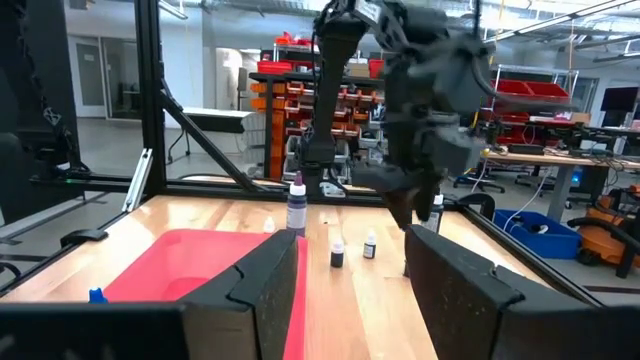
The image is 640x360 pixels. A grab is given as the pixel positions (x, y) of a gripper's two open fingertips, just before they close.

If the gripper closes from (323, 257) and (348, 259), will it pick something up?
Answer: Yes

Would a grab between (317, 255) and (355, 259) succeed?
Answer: Yes

